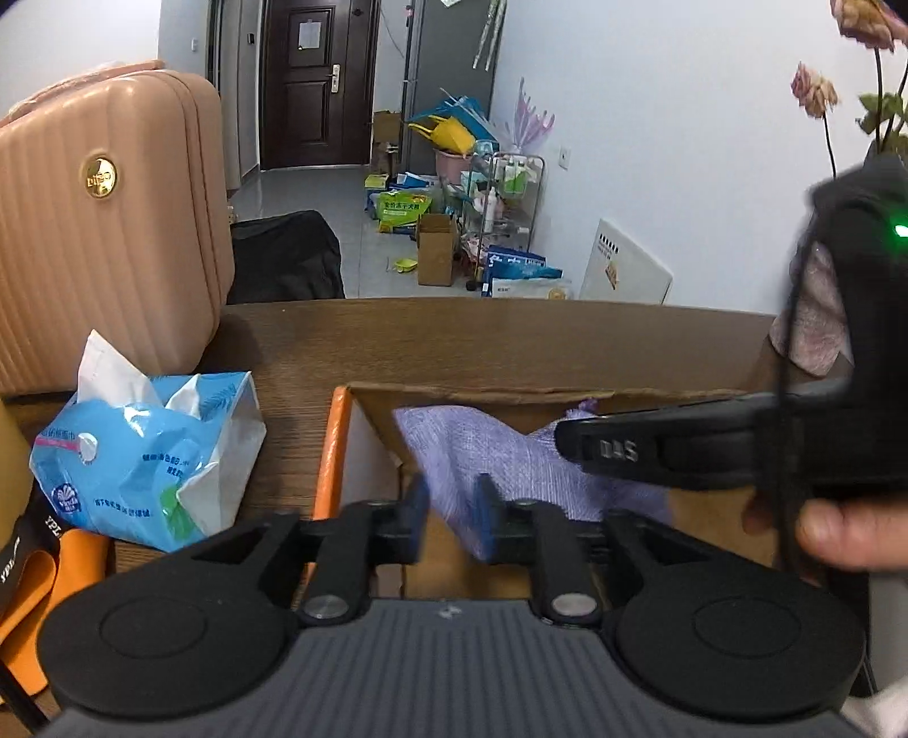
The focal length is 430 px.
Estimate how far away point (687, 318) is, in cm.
46.7
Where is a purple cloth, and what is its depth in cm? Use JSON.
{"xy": [455, 444], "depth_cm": 16.5}
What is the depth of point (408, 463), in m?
0.240
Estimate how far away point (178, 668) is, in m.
0.037
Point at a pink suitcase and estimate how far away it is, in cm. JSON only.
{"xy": [114, 221], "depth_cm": 18.4}
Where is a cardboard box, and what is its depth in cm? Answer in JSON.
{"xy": [436, 231], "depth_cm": 189.8}
